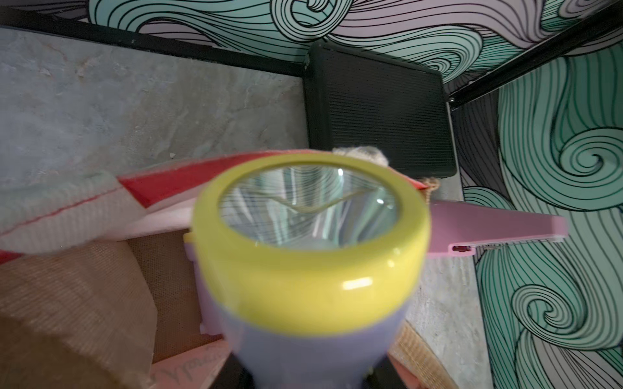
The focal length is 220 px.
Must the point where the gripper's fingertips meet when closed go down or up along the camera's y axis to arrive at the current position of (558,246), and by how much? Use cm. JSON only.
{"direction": "down", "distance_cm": 4.4}

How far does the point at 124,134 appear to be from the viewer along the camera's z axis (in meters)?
0.278

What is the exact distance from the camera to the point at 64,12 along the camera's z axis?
0.272 meters

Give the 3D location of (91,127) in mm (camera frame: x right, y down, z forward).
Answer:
(-263, -81, 266)

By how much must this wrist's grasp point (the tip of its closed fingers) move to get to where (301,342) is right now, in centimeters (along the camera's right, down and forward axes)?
(-0.2, -1.7, -4.1)

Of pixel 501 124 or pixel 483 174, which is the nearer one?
pixel 501 124

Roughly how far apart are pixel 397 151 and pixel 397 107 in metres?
0.078

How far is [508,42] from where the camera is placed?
1.421ft

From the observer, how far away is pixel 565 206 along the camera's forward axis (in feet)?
1.439

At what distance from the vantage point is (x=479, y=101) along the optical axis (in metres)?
0.554

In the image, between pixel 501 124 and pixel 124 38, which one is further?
pixel 501 124

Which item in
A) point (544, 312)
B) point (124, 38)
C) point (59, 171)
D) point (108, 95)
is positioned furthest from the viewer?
point (544, 312)

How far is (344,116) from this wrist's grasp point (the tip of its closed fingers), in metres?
0.309

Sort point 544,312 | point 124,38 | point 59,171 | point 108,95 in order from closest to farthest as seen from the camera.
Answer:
point 59,171 < point 108,95 < point 124,38 < point 544,312

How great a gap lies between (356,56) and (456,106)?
1.318 ft

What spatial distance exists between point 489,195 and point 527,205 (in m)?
0.074

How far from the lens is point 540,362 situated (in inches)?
19.23

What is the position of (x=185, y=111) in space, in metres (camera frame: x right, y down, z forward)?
(-0.173, -0.115, 0.310)

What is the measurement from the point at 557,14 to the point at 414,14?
0.869 feet

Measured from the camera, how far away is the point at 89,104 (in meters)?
0.267

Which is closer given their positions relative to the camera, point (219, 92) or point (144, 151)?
point (144, 151)

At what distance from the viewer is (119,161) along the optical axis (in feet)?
0.894

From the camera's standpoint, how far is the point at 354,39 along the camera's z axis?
38.6 cm

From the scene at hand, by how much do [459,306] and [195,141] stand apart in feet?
2.018

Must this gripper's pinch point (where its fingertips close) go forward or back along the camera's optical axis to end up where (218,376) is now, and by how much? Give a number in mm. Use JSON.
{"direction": "back", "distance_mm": 37}

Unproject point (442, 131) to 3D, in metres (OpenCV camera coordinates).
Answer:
(0.271, -0.126, 0.435)

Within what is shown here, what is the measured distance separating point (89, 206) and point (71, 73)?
312 millimetres
